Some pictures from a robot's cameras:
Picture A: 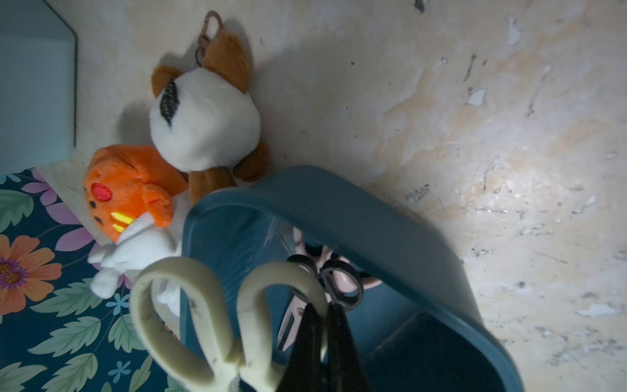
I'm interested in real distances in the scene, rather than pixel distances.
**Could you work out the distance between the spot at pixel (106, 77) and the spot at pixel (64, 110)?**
6.0 cm

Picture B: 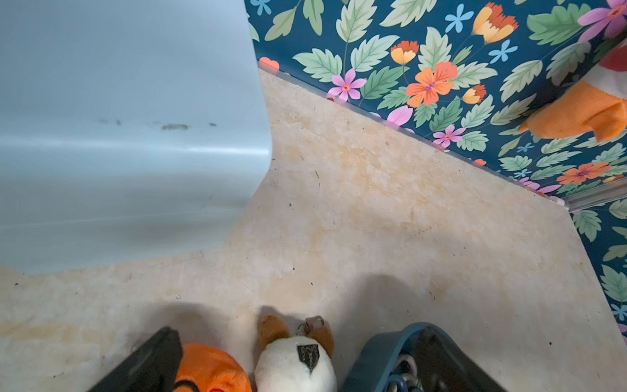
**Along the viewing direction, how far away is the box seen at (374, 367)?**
21.8 cm

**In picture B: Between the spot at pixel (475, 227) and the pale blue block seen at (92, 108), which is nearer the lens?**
the pale blue block seen at (92, 108)

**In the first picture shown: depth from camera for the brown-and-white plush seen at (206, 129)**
11.6 cm

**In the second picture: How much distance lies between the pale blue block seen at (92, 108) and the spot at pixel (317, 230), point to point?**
24.6 cm

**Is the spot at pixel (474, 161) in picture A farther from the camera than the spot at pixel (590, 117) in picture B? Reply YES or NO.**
NO

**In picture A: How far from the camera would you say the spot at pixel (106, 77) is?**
17.6 cm

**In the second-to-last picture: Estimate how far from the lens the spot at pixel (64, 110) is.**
19.3 cm

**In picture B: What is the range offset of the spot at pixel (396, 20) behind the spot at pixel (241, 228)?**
8.7 cm

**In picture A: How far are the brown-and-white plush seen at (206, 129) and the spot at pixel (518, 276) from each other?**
18.9 cm

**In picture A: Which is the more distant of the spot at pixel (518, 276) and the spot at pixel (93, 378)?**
the spot at pixel (93, 378)

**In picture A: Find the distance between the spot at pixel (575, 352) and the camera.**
13.3 cm

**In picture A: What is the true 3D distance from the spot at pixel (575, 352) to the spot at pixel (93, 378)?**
58.5 cm

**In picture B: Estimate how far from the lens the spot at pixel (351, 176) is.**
36.8 cm

